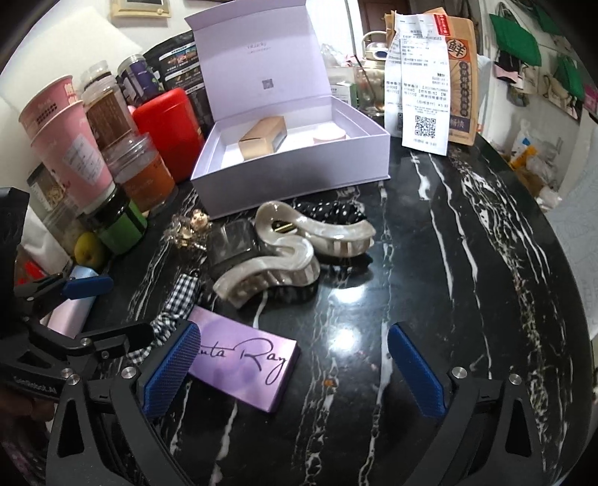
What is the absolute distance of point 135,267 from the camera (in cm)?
23.5

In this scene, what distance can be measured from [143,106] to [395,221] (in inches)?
14.85

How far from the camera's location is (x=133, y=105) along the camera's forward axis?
267 millimetres

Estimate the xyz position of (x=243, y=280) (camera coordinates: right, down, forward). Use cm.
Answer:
(-3.6, 1.8, 16.1)

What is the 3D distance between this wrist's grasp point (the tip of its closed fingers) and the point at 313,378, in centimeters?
4.6

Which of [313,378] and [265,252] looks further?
[265,252]

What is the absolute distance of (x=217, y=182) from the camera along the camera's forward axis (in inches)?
8.78

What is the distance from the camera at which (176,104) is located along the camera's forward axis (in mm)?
255

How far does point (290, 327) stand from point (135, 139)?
31.8 centimetres

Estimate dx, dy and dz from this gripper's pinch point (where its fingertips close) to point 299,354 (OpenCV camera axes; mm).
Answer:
(2, 31, 18)

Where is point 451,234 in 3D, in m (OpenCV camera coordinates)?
(0.150, -0.020, 0.183)

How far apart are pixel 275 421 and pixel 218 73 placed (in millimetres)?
489

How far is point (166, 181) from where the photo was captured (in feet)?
0.947

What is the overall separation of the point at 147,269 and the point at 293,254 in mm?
184

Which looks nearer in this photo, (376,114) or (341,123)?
(341,123)

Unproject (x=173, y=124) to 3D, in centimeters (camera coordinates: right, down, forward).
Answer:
(-18.1, -19.6, 26.9)

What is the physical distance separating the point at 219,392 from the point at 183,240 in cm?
14.9

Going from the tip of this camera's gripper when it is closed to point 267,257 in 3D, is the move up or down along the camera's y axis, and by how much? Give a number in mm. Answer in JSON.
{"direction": "up", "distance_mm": 35}

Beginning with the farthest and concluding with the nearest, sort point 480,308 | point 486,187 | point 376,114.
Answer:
point 376,114, point 486,187, point 480,308

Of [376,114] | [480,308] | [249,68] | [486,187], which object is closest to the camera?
[480,308]

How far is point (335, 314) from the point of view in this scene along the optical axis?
161mm

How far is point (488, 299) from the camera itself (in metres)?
0.137

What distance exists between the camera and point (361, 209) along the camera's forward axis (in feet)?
0.736

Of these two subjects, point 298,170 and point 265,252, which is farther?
point 298,170

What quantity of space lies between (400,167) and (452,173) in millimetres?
76

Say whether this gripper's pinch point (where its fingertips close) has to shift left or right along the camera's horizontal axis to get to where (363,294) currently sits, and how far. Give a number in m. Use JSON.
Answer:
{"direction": "right", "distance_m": 0.051}

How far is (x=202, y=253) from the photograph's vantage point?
0.225 metres
